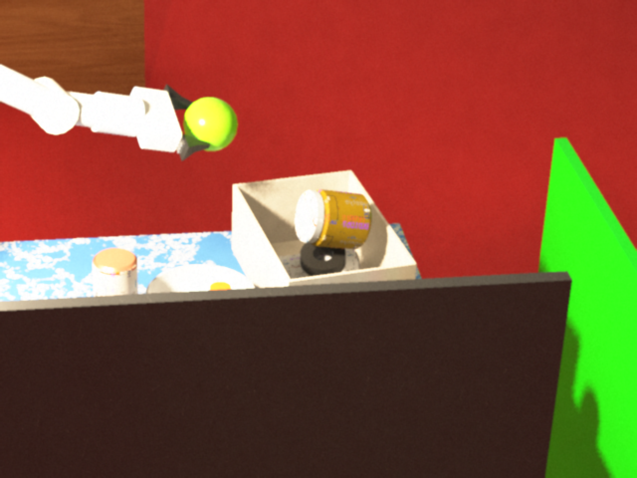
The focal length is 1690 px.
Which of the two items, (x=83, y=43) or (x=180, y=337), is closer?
(x=180, y=337)

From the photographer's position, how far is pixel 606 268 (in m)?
2.614

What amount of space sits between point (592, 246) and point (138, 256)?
2.384 feet

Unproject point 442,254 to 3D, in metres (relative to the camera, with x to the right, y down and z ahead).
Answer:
(0.324, 0.040, 4.437)

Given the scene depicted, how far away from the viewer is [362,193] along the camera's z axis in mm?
2712

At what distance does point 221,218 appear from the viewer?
14.931ft

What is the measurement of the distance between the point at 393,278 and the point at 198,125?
0.377 metres

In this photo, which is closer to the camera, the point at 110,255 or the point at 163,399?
the point at 163,399

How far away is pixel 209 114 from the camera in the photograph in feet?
8.455

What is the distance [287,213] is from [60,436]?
34.58 inches

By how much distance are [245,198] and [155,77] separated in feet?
8.624

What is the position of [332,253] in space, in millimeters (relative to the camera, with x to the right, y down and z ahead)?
(22, 22, 2636)

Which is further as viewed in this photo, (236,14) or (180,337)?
(236,14)

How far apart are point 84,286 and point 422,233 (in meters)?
1.979

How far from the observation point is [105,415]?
6.442 feet

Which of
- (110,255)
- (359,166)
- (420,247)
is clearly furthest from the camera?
(359,166)

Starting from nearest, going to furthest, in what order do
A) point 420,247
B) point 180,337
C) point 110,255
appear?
point 180,337 < point 110,255 < point 420,247

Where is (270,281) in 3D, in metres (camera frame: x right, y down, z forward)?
(-0.073, 0.064, 2.566)

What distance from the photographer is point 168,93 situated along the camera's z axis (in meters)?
2.617

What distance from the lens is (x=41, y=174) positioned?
15.483 ft

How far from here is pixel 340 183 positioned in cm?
277.0

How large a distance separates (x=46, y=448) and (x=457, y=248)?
259.4 centimetres

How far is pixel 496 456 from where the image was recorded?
2.091 m
